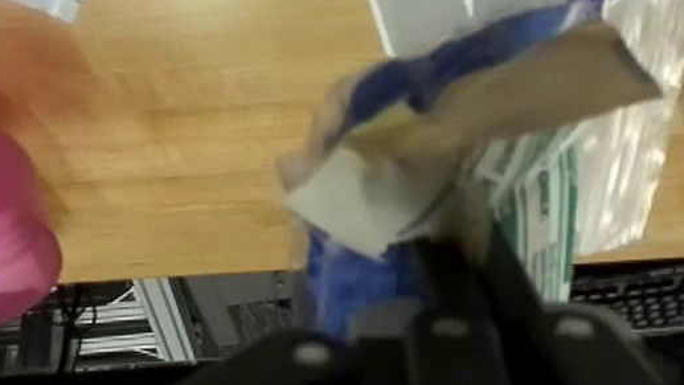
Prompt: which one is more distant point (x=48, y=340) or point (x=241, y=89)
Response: point (x=48, y=340)

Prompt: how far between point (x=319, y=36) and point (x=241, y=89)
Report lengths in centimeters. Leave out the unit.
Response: 4.7

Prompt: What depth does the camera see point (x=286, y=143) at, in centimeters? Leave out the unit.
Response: 46.2

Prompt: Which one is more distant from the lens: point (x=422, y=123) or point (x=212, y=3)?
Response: point (x=212, y=3)

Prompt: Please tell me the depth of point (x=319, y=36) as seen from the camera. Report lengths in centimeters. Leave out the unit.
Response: 40.3

